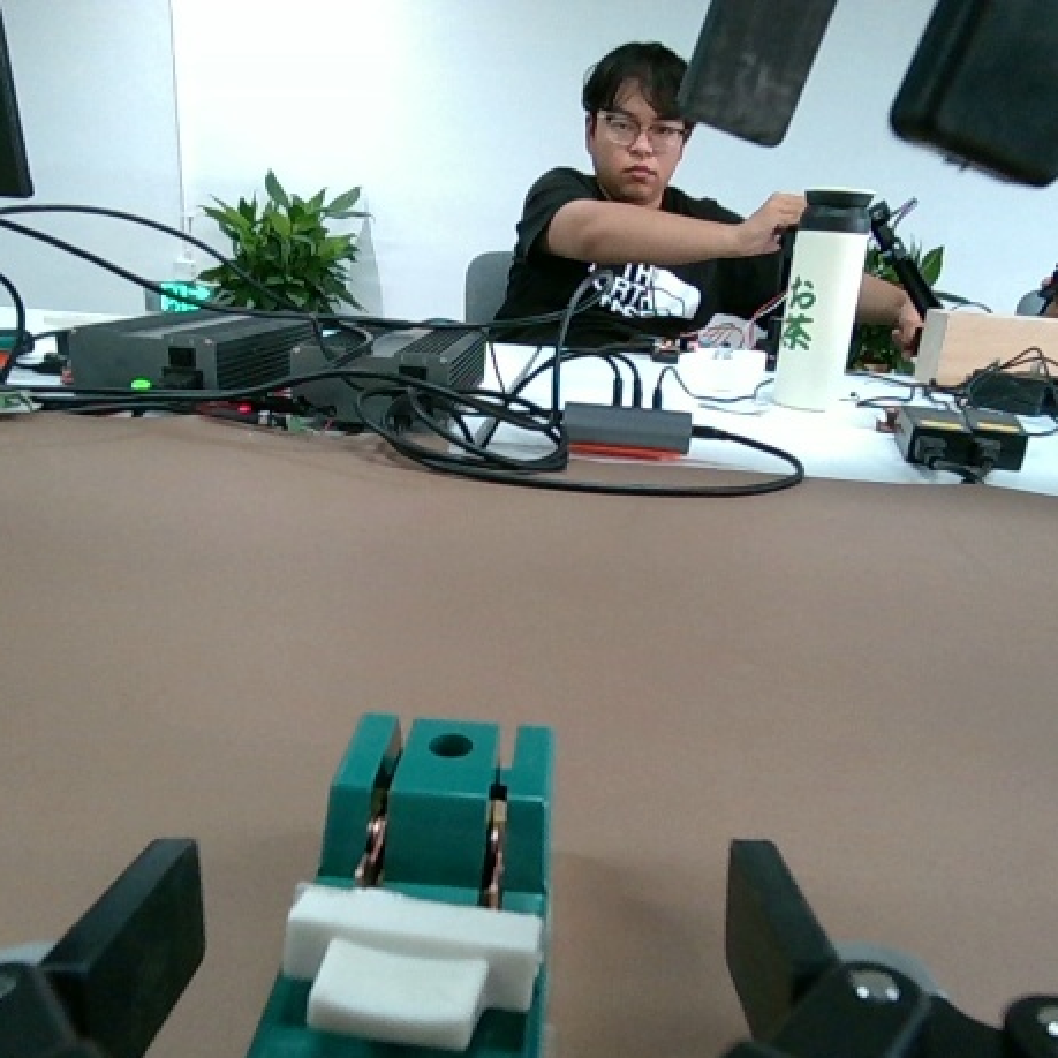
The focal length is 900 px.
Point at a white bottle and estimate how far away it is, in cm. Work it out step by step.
Location: (826, 266)
Endpoints: (786, 292), (856, 304)
Span in the image = √((856 − 786)² + (304 − 292)²) = 71 px
Physical span ≈ 7.1 cm
Depth = focal length × physical span ÷ span in the image = 900 × 7.1 ÷ 71 = 90.0 cm
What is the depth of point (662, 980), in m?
0.188
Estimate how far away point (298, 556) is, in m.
0.408
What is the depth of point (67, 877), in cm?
20.6
